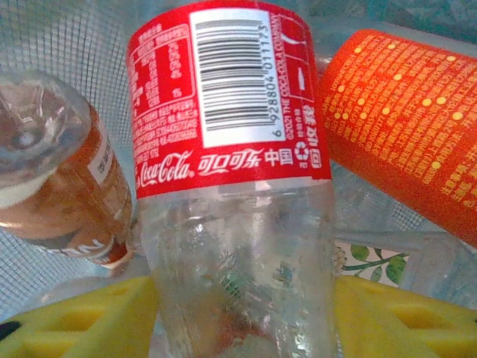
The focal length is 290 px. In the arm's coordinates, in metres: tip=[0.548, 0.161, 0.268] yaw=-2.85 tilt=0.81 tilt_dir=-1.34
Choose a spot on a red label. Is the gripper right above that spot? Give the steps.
Red label: at (231, 148)
Where the gripper would land: (243, 290)
Gap right in the image ≈ -0.004 m
Gap up in the image ≈ 0.031 m
Image right, in the arm's axes = (cos(yaw), sin(yaw)) = (cos(-2.85), sin(-2.85)) = (-0.958, -0.287)
Image up, in the arm's axes = (-sin(yaw), cos(yaw)) = (0.287, -0.958)
Move = gap right × image right + gap up × image up = -0.004 × (-0.958, -0.287) + 0.031 × (0.287, -0.958) = (0.013, -0.029) m
New position = tip + move = (0.548, 0.161) + (0.013, -0.029) = (0.561, 0.132) m
Distance to move = √(0.013² + (-0.029)²) = 0.032 m
Lined up (within 0.02 m)? 0.032 ≥ 0.02, so no
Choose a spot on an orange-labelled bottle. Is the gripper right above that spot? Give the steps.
Orange-labelled bottle: at (410, 118)
Where the gripper would land: (243, 290)
Gap right in the image ≈ 0.050 m
Gap up in the image ≈ 0.049 m
Image right, in the arm's axes = (cos(yaw), sin(yaw)) = (cos(-2.85), sin(-2.85)) = (-0.958, -0.287)
Image up, in the arm's axes = (-sin(yaw), cos(yaw)) = (0.287, -0.958)
Move = gap right × image right + gap up × image up = 0.050 × (-0.958, -0.287) + 0.049 × (0.287, -0.958) = (-0.034, -0.061) m
New position = tip + move = (0.548, 0.161) + (-0.034, -0.061) = (0.514, 0.100) m
Distance to move = √((-0.034)² + (-0.061)²) = 0.070 m
Lined up (within 0.02 m)? 0.070 ≥ 0.02, so no
